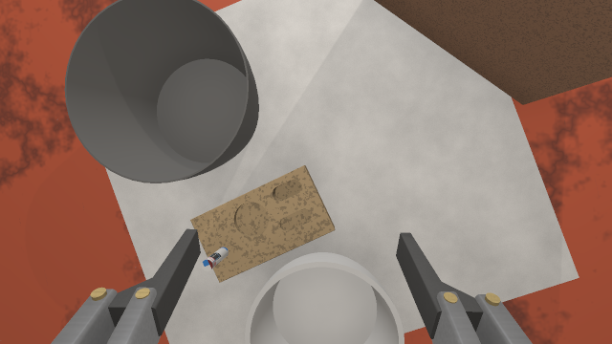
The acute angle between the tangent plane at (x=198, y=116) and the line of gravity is 90°.
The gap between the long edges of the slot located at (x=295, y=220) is 14 millimeters.
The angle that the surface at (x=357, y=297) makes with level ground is 0°.
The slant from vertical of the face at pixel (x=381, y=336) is 12°.
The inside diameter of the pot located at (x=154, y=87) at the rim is 138 millimeters.
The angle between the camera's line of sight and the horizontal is 85°.
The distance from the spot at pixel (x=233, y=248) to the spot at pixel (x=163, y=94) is 177 millimeters.
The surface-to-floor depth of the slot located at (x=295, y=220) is 7 millimeters.
